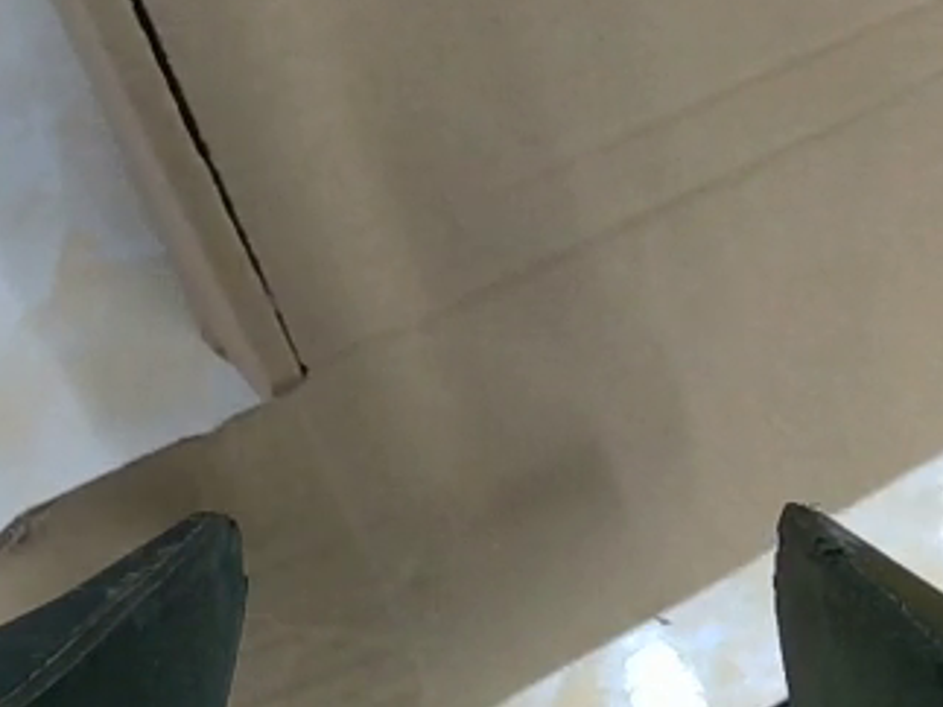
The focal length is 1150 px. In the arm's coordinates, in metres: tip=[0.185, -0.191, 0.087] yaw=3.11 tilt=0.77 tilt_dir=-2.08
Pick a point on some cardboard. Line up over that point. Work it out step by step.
Cardboard: at (705, 92)
Where the gripper would land: (457, 504)
Error right in the picture ~ 0.040 m
Error up in the picture ~ 0.058 m
Picture right, in the arm's axes = (cos(yaw), sin(yaw)) = (cos(3.11), sin(3.11)) = (-1.000, 0.032)
Picture up, in the arm's axes = (-sin(yaw), cos(yaw)) = (-0.032, -1.000)
Move = error right * picture right + error up * picture up = 0.040 * (-1.000, 0.032) + 0.058 * (-0.032, -1.000) = (-0.042, -0.057) m
New position = tip + move = (0.185, -0.191) + (-0.042, -0.057) = (0.143, -0.248) m
Distance to move = sqrt((-0.042)**2 + (-0.057)**2) = 0.071 m
Already lined up (within 0.02 m)? 0.071 >= 0.02, so no
